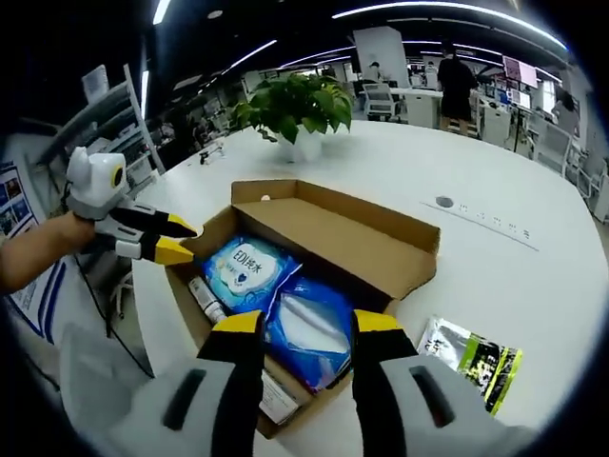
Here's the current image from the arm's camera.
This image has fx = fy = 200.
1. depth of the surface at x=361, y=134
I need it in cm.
75.1
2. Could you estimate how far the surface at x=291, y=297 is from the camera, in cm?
20.9
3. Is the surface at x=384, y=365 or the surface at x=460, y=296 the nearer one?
surface at x=384, y=365
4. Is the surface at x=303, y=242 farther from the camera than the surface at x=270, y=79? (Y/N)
N.
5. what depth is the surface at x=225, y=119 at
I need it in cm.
506.9
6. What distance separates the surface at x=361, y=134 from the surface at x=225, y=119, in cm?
574.6
